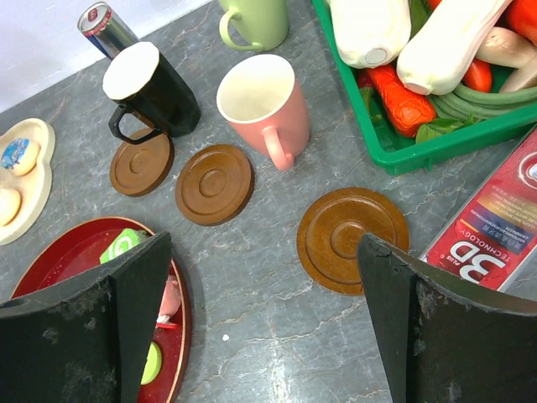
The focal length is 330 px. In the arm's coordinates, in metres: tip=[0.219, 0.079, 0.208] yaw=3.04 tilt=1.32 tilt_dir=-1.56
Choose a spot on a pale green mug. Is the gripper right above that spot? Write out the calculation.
Pale green mug: at (260, 20)
Where the gripper would land: (340, 295)
Offset right in the picture ≈ -0.060 m
Offset up in the picture ≈ 0.343 m
Picture right, in the arm's axes = (cos(yaw), sin(yaw)) = (cos(3.04), sin(3.04)) = (-0.995, 0.101)
Picture up, in the arm's axes = (-sin(yaw), cos(yaw)) = (-0.101, -0.995)
Move = offset right × picture right + offset up × picture up = -0.060 × (-0.995, 0.101) + 0.343 × (-0.101, -0.995) = (0.025, -0.347) m
New position = tip + move = (0.219, 0.079) + (0.025, -0.347) = (0.244, -0.268) m
Length of the move = √(0.025² + (-0.347)²) = 0.348 m
Lined up (within 0.02 m)? 0.348 ≥ 0.02, so no
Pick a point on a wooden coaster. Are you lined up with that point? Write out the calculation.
Wooden coaster: at (334, 222)
Where the gripper would land: (340, 295)
Offset right in the picture ≈ 0.001 m
Offset up in the picture ≈ 0.072 m
Picture right, in the arm's axes = (cos(yaw), sin(yaw)) = (cos(3.04), sin(3.04)) = (-0.995, 0.101)
Picture up, in the arm's axes = (-sin(yaw), cos(yaw)) = (-0.101, -0.995)
Move = offset right × picture right + offset up × picture up = 0.001 × (-0.995, 0.101) + 0.072 × (-0.101, -0.995) = (-0.008, -0.072) m
New position = tip + move = (0.219, 0.079) + (-0.008, -0.072) = (0.211, 0.007) m
Length of the move = √((-0.008)² + (-0.072)²) = 0.072 m
Lined up (within 0.02 m)? 0.072 ≥ 0.02, so no
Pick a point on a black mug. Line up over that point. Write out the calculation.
Black mug: at (143, 83)
Where the gripper would land: (340, 295)
Offset right in the picture ≈ -0.183 m
Offset up in the picture ≈ 0.233 m
Picture right, in the arm's axes = (cos(yaw), sin(yaw)) = (cos(3.04), sin(3.04)) = (-0.995, 0.101)
Picture up, in the arm's axes = (-sin(yaw), cos(yaw)) = (-0.101, -0.995)
Move = offset right × picture right + offset up × picture up = -0.183 × (-0.995, 0.101) + 0.233 × (-0.101, -0.995) = (0.159, -0.250) m
New position = tip + move = (0.219, 0.079) + (0.159, -0.250) = (0.378, -0.171) m
Length of the move = √(0.159² + (-0.250)²) = 0.296 m
Lined up before moving (within 0.02 m)? 0.296 ≥ 0.02, so no
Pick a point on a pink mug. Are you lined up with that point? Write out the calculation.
Pink mug: at (260, 96)
Where the gripper would land: (340, 295)
Offset right in the picture ≈ -0.055 m
Offset up in the picture ≈ 0.206 m
Picture right, in the arm's axes = (cos(yaw), sin(yaw)) = (cos(3.04), sin(3.04)) = (-0.995, 0.101)
Picture up, in the arm's axes = (-sin(yaw), cos(yaw)) = (-0.101, -0.995)
Move = offset right × picture right + offset up × picture up = -0.055 × (-0.995, 0.101) + 0.206 × (-0.101, -0.995) = (0.034, -0.211) m
New position = tip + move = (0.219, 0.079) + (0.034, -0.211) = (0.253, -0.132) m
Length of the move = √(0.034² + (-0.211)²) = 0.214 m
Lined up (within 0.02 m)? 0.214 ≥ 0.02, so no
